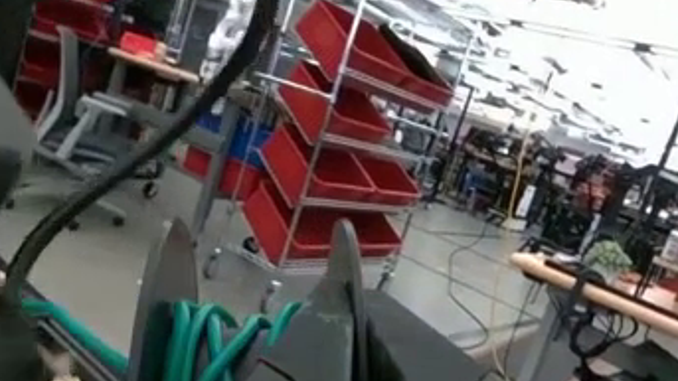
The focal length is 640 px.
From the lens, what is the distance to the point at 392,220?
3.960 metres

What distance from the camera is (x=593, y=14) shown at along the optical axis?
5259 millimetres

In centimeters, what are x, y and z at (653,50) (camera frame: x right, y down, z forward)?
(244.1, -109.5, 518.6)

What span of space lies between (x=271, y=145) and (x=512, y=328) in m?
1.872

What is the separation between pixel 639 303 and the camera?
2.100 meters

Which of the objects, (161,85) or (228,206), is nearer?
(228,206)

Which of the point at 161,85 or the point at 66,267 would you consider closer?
the point at 66,267

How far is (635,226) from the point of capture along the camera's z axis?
95.41 inches

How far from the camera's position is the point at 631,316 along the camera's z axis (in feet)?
6.773

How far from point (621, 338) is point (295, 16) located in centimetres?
225.3

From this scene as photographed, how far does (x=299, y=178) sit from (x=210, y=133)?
712mm

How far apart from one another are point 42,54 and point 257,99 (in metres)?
1.752

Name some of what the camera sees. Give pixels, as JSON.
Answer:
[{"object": "teal wire", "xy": [208, 368]}]

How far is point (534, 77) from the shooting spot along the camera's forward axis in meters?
5.578

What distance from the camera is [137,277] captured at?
9.899 feet

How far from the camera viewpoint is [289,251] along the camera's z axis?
10.495ft

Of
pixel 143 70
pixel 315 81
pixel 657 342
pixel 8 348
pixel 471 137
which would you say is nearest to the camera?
pixel 8 348

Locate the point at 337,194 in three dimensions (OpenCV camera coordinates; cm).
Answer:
(-1.8, 2.1, 328.6)
